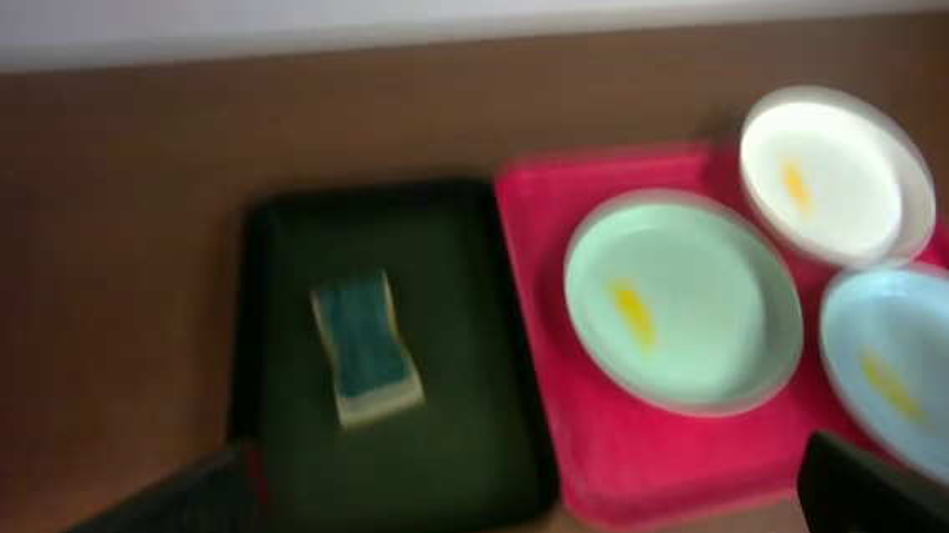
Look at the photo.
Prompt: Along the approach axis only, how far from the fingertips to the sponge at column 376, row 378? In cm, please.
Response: about 21.2 centimeters

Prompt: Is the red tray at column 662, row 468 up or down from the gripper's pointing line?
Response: down

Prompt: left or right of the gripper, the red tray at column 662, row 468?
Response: right

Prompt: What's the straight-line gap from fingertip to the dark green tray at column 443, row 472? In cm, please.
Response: about 27.6 centimeters

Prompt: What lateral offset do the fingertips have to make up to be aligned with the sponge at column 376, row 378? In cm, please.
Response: left 10.2 centimeters

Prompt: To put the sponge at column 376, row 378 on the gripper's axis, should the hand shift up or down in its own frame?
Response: down

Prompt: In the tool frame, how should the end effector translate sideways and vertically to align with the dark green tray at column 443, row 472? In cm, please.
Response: left 5.8 centimeters / down 19.6 centimeters

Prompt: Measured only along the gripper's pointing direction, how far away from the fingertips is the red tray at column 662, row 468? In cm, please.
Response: about 20.0 centimeters

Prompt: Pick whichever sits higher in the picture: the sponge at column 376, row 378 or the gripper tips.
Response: the sponge at column 376, row 378

